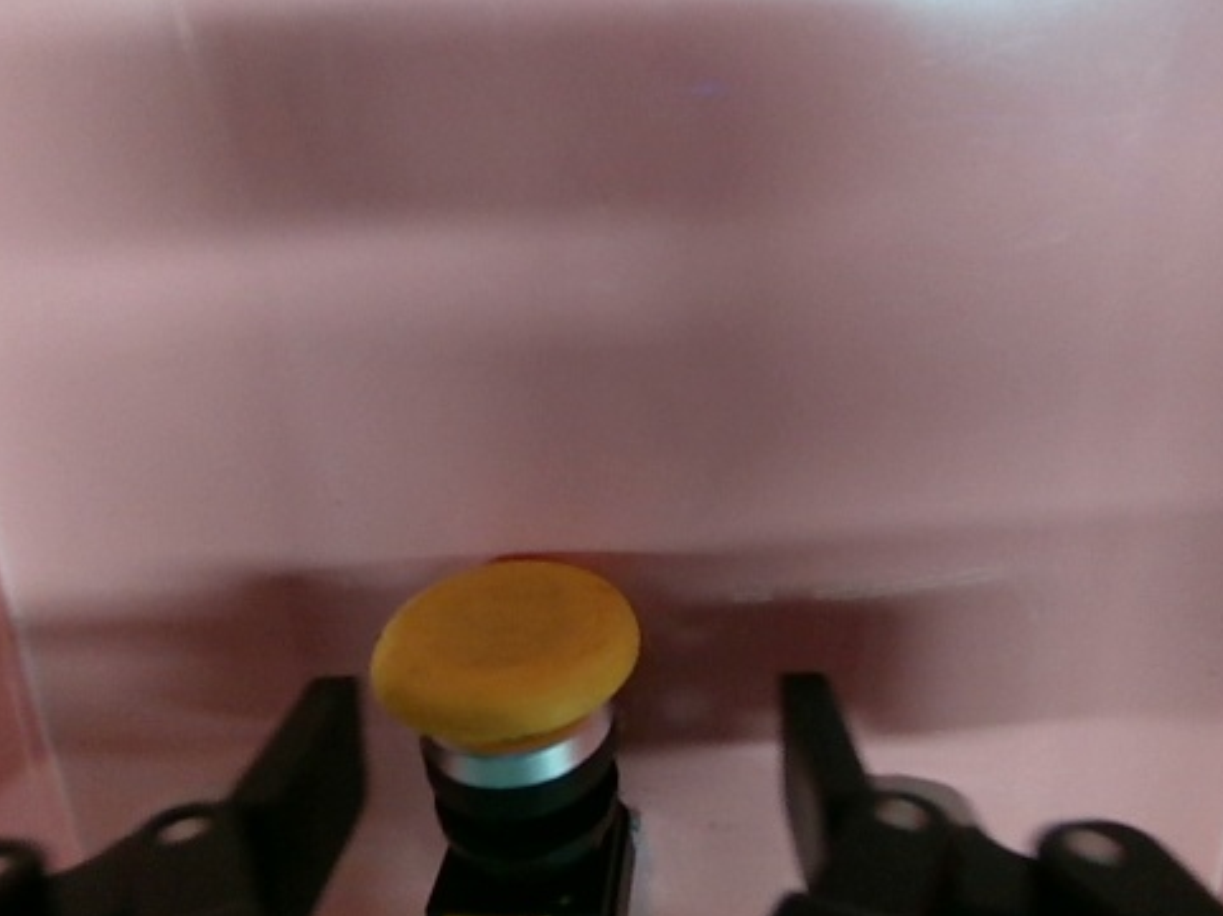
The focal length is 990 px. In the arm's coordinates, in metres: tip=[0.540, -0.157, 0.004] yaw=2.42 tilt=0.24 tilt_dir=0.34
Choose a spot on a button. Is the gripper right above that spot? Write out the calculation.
Button: at (509, 731)
Going straight down, the gripper lands at: (571, 723)
Gap right in the image ≈ -0.004 m
Gap up in the image ≈ 0.018 m
Image right, in the arm's axes = (cos(yaw), sin(yaw)) = (cos(2.42), sin(2.42)) = (-0.751, 0.661)
Image up, in the arm's axes = (-sin(yaw), cos(yaw)) = (-0.661, -0.751)
Move = gap right * image right + gap up * image up = -0.004 * (-0.751, 0.661) + 0.018 * (-0.661, -0.751) = (-0.009, -0.016) m
Goal = tip + move = (0.540, -0.157) + (-0.009, -0.016) = (0.531, -0.173) m
Length of the move = sqrt((-0.009)^2 + (-0.016)^2) = 0.018 m
Lined up (within 0.02 m)? 0.018 < 0.02, so yes
